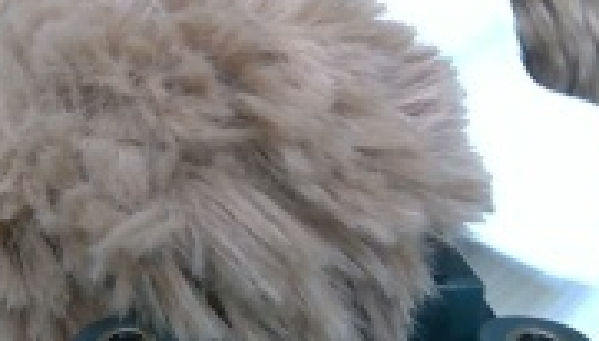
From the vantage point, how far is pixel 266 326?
0.256 feet

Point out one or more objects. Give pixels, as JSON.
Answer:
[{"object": "bear", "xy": [21, 147]}]

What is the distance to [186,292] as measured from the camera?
7.8 centimetres

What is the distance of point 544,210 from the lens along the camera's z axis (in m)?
0.152

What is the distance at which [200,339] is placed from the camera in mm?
76

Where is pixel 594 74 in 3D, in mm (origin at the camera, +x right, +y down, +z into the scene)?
(64, -21, 164)

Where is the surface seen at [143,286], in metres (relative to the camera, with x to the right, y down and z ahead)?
(-0.017, 0.013, 0.078)

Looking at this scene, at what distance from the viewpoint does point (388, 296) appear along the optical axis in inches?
3.17

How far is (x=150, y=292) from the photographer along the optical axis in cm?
7.8

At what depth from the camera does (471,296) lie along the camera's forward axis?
0.082 m

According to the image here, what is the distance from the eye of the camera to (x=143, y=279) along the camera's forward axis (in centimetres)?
7.8
